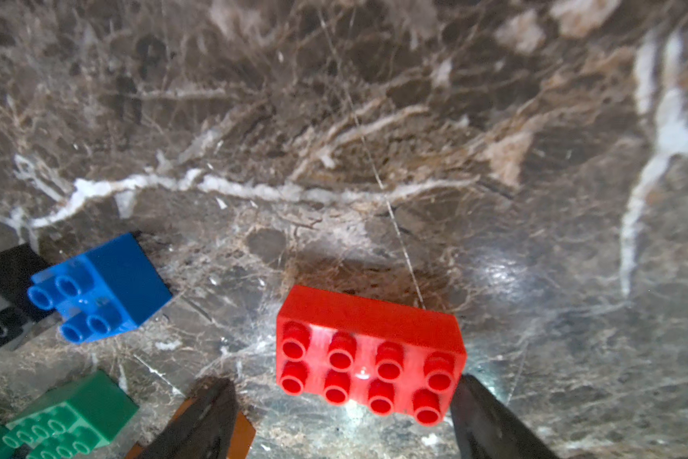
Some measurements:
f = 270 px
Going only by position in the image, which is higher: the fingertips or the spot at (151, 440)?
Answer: The fingertips are higher in the image.
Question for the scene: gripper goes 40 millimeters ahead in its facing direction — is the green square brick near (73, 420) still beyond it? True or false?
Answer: false
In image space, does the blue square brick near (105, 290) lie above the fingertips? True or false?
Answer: True.
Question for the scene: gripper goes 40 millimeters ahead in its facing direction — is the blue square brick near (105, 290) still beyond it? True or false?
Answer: false
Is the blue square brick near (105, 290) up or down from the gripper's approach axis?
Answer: Move up.
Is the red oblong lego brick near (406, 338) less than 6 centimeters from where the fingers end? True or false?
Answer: true
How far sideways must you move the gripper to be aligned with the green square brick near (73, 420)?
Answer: I'd say 14.2 centimeters to the left.
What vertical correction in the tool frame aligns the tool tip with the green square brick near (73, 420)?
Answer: Shift 5.2 centimeters down.
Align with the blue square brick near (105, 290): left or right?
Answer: Should be left.
